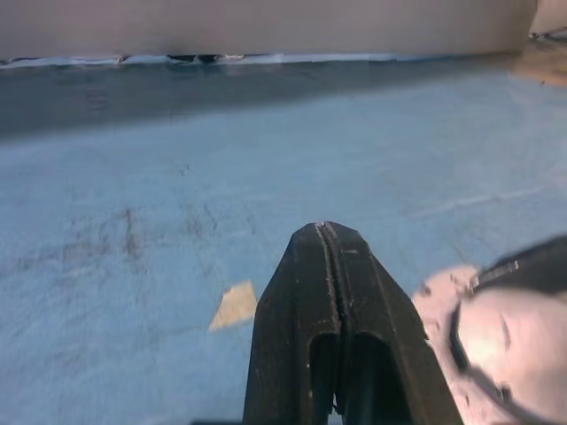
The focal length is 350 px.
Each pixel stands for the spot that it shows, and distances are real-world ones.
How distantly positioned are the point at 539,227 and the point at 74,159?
15.34 inches

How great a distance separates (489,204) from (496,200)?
0.41 inches

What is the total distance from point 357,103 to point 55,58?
0.463m

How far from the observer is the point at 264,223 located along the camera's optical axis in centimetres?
25.0

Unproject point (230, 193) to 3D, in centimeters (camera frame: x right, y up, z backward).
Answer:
(-4.2, 1.7, -28.0)

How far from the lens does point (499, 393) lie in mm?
122

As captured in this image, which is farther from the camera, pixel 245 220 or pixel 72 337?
pixel 245 220

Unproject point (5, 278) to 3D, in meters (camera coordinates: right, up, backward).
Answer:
(-0.164, -0.038, -0.203)

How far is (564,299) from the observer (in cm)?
14.4

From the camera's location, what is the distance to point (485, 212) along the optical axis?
0.873 feet

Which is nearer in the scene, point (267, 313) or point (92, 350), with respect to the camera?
point (267, 313)

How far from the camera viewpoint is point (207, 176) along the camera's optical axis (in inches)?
11.80

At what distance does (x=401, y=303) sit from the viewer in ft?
0.228

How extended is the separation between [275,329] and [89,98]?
1.616 ft

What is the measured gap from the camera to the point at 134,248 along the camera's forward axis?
0.227 m

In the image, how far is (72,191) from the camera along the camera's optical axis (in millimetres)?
278

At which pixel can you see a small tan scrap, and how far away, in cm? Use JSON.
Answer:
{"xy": [234, 306], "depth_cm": 19.1}

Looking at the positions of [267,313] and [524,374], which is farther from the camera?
[524,374]
